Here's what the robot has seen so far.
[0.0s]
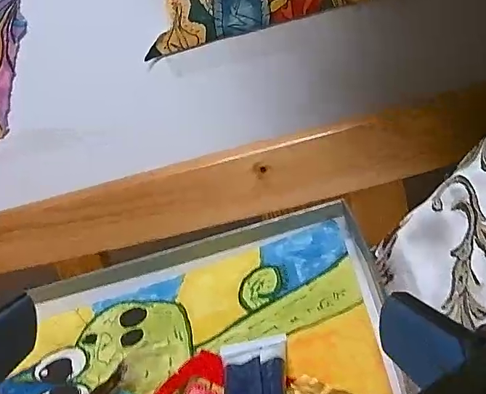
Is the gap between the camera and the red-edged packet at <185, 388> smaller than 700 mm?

yes

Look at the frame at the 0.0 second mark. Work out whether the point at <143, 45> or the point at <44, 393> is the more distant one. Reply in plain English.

I'd go with the point at <143, 45>.

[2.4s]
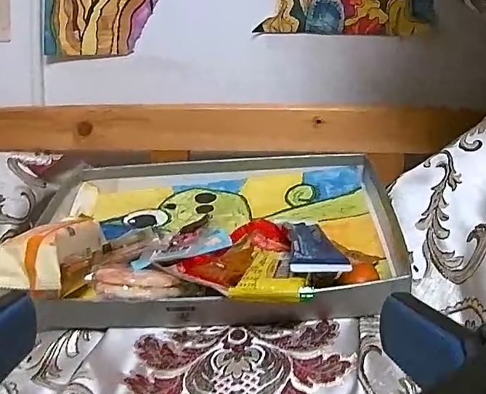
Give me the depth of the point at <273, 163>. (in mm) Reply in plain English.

I'd estimate 635 mm.

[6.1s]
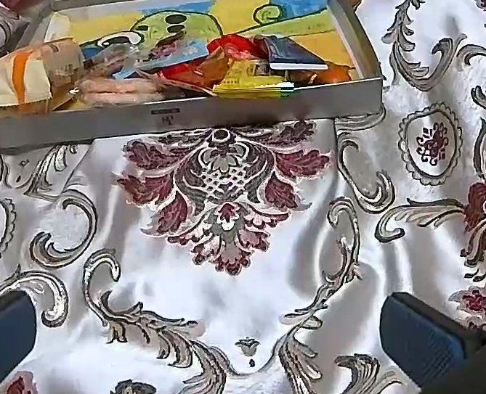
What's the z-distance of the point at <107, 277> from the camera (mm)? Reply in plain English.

Somewhere near 361 mm.

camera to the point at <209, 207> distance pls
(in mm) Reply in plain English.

I'd estimate 398 mm.

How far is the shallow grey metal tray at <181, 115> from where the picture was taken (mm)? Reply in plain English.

Depth: 438 mm.

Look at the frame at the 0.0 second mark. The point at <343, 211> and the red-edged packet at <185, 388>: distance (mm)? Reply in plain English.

That's roughly 175 mm.

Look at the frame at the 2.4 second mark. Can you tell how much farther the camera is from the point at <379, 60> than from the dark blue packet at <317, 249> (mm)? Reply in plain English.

249 mm, approximately.

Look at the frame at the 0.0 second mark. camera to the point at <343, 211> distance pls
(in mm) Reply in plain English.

That's 404 mm.

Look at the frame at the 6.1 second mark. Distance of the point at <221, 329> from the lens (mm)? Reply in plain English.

Somewhere near 322 mm.

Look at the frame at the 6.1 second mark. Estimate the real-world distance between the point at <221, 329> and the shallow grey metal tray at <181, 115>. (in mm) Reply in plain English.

Around 191 mm.

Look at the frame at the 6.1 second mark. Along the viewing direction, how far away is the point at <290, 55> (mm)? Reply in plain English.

It's about 427 mm away.

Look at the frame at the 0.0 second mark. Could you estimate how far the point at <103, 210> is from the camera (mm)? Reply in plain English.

439 mm, roughly.

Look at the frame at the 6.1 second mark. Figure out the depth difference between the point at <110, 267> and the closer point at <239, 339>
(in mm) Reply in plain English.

Around 53 mm, I think.

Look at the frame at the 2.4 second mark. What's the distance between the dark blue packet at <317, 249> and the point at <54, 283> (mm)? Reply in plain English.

I'd say 203 mm.

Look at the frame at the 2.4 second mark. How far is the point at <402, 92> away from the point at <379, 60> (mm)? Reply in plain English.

I get 52 mm.

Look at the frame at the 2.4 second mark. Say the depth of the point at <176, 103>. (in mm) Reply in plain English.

Close to 698 mm.

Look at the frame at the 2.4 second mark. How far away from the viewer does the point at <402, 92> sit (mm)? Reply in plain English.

The point at <402, 92> sits about 676 mm away.

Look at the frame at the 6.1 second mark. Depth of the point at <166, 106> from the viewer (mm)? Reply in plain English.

428 mm, roughly.

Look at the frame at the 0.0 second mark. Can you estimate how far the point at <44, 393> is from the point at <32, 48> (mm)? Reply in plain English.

The distance is about 313 mm.

